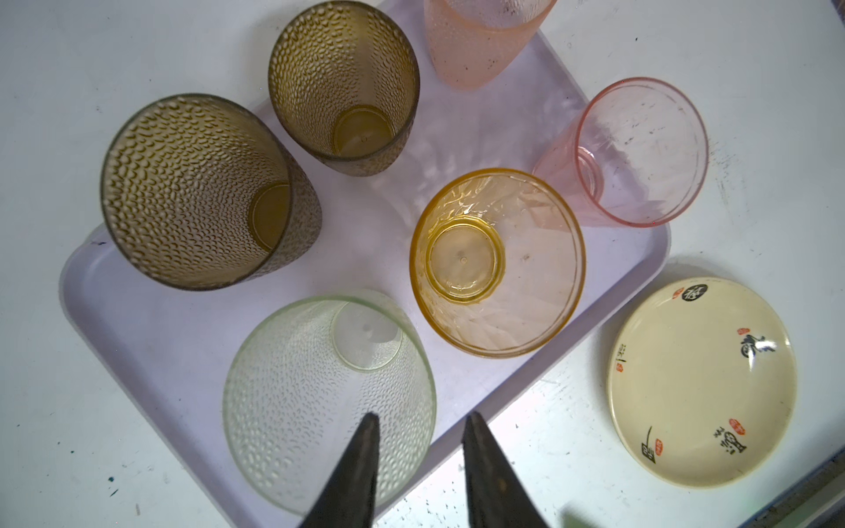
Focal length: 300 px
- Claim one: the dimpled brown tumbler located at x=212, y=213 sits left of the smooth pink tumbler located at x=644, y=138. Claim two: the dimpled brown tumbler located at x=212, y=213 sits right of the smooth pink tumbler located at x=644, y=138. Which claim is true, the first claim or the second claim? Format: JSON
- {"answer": "the first claim"}
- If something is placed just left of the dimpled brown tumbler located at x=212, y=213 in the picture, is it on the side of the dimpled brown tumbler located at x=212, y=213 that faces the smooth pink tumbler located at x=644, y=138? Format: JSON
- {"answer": "no"}
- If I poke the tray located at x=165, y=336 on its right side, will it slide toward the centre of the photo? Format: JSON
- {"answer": "no"}
